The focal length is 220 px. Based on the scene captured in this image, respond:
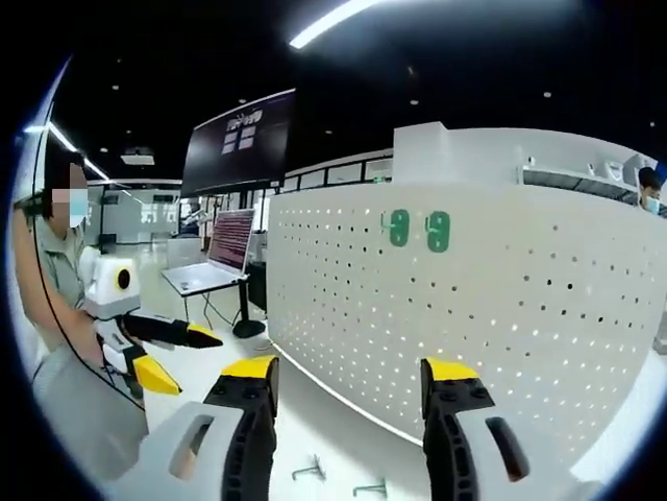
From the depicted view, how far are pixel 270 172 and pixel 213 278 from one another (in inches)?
16.49

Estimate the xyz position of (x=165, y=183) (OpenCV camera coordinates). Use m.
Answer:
(-4.448, -1.802, 3.824)

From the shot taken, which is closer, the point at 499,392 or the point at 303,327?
the point at 499,392

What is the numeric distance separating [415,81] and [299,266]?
8.396 ft

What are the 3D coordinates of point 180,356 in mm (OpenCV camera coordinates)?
(-391, 236, 372)

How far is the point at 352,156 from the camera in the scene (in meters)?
3.881

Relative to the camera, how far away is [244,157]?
2.071 feet

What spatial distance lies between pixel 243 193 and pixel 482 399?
0.936 meters

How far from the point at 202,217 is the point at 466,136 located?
16.207 feet

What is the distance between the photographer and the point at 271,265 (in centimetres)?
49.0

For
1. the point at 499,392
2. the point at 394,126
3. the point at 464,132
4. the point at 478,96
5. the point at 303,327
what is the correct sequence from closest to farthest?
the point at 499,392
the point at 303,327
the point at 478,96
the point at 464,132
the point at 394,126

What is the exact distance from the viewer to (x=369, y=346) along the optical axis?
30.1 cm

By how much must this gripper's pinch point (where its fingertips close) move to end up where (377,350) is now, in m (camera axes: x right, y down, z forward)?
(0.033, 0.077, 0.164)

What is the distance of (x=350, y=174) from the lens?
13.443ft

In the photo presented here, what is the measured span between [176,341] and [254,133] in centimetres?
67.5

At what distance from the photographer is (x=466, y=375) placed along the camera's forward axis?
0.074 metres

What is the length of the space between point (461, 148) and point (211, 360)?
120.77 inches

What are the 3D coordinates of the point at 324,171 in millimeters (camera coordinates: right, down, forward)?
(-465, -1820, 4481)

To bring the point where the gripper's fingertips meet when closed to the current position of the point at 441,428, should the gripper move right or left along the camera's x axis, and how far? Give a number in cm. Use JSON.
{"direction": "right", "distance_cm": 2.3}

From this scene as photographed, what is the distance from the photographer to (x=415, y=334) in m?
0.251

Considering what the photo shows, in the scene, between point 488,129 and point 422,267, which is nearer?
point 422,267

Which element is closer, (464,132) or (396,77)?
(396,77)

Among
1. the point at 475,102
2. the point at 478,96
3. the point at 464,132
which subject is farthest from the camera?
the point at 464,132

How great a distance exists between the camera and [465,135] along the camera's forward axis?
7.339 feet

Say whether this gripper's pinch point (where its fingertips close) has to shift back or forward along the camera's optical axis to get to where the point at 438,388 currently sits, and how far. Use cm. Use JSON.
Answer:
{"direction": "back", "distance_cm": 5.1}

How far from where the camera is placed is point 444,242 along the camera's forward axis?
0.223 metres

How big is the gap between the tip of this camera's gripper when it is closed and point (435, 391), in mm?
57
